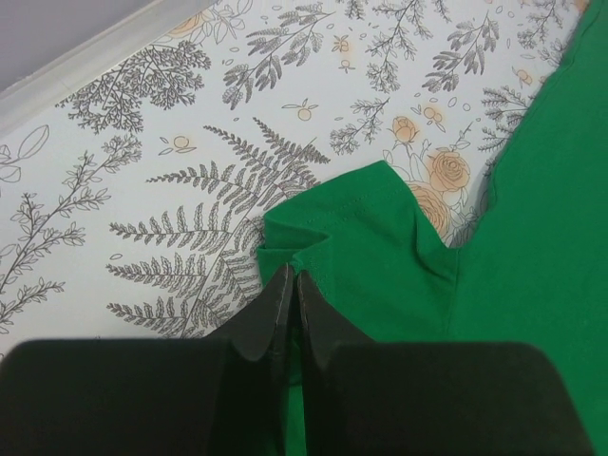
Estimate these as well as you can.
(1) Say which is nearer to the lens: the spot at pixel (401,143) or the spot at pixel (151,305). Reply in plain English.
Solution: The spot at pixel (151,305) is nearer the lens.
(2) How far back from the lens is the spot at pixel (66,262)? Reply in plain English.
Solution: It's roughly 0.165m from the lens.
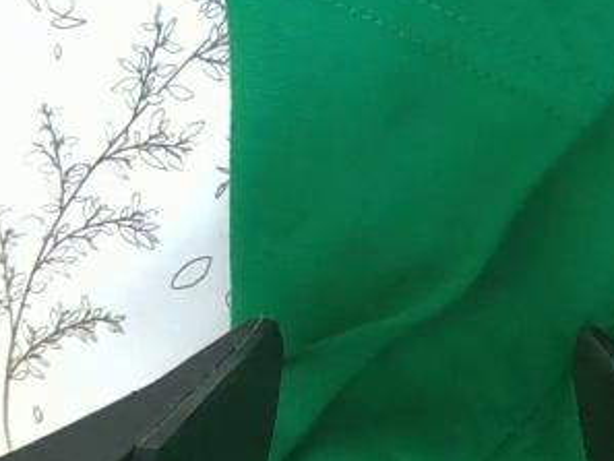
(3) Say which is nearer to the lens: the spot at pixel (44,259) or the spot at pixel (182,412). Reply in plain English.
Solution: The spot at pixel (182,412) is nearer the lens.
(4) How far back from the lens is the spot at pixel (344,114)? Reply in plain English.
Solution: It's roughly 0.144m from the lens.
